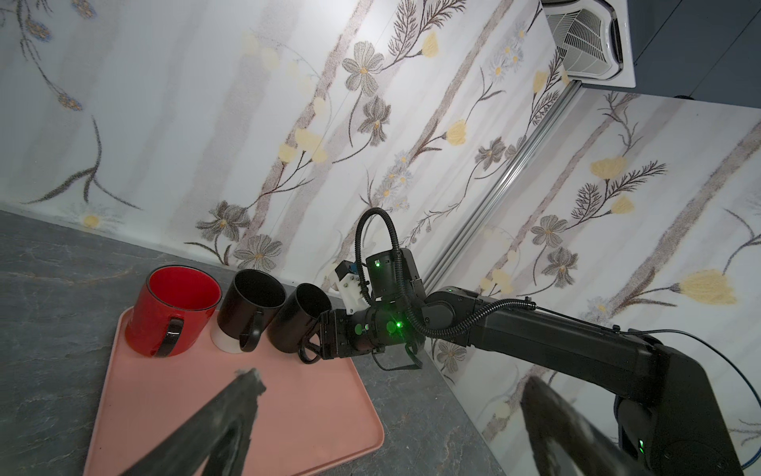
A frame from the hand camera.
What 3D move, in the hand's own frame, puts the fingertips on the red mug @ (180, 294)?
left 0.309 m, down 0.164 m and forward 0.260 m
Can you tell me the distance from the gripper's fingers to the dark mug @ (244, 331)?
about 0.389 m
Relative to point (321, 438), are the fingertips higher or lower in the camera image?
higher
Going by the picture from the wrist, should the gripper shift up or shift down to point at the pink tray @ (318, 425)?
down
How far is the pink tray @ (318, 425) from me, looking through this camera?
about 0.417 m
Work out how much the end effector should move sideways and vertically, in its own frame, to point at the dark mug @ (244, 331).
left 0.217 m and down 0.215 m
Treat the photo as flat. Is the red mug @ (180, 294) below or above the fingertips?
above
